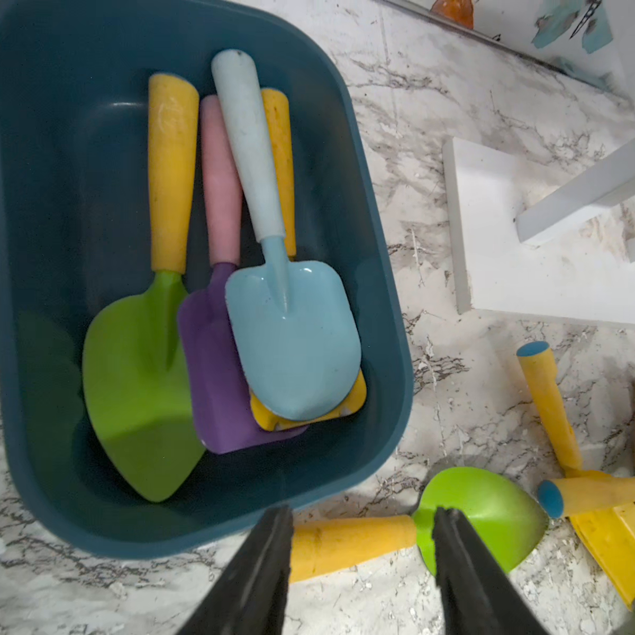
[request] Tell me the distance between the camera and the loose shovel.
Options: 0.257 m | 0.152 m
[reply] 0.257 m
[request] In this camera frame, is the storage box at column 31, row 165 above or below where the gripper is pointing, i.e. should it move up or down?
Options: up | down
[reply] up
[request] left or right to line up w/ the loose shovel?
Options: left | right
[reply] right
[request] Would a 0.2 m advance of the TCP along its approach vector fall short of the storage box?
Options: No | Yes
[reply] No
